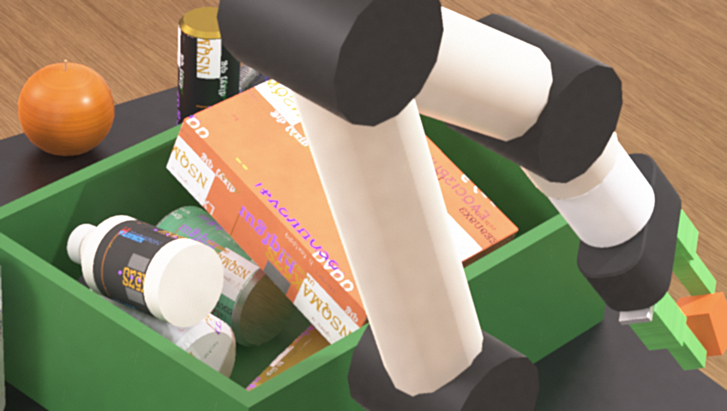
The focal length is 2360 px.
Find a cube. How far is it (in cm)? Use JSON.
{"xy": [707, 320], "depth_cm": 167.9}
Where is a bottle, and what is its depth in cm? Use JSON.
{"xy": [148, 269], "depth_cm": 166.1}
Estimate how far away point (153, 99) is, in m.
2.143
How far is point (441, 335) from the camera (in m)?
1.402
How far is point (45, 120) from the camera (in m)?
2.008
